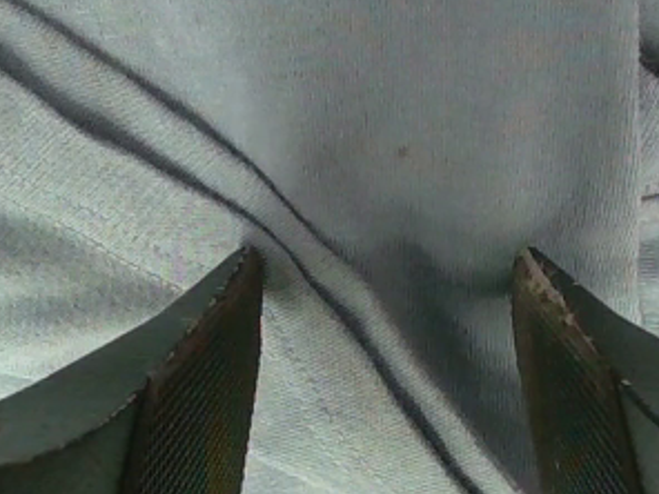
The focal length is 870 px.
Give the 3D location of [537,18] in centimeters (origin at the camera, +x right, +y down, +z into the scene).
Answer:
(3.1, -3.4, 12.4)

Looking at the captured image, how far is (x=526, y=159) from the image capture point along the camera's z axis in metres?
0.137

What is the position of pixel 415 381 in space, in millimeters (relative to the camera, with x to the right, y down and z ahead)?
(16, 24, 158)

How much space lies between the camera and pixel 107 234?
14.9 centimetres

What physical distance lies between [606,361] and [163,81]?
80 millimetres

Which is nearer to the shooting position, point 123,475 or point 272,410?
point 123,475

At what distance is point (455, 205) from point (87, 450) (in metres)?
0.087

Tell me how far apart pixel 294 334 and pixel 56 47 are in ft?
0.207

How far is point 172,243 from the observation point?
0.490 ft

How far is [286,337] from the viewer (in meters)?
0.157

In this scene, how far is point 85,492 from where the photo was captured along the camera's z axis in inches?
2.61

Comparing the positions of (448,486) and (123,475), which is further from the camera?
(448,486)

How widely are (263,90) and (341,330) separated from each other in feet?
0.151

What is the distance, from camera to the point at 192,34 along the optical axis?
0.130 m

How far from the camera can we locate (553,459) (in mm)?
114

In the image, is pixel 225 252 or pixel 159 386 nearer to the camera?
pixel 159 386

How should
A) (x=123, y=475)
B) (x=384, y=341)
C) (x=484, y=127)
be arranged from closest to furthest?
(x=123, y=475) → (x=484, y=127) → (x=384, y=341)

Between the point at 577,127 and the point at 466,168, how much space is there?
19 millimetres

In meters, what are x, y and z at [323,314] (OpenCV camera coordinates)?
(-0.001, 0.012, 0.154)

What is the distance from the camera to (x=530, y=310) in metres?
0.130

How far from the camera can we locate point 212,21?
128 millimetres

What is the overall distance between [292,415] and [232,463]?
0.151 feet

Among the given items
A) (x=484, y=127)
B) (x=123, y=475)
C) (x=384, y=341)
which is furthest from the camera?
(x=384, y=341)
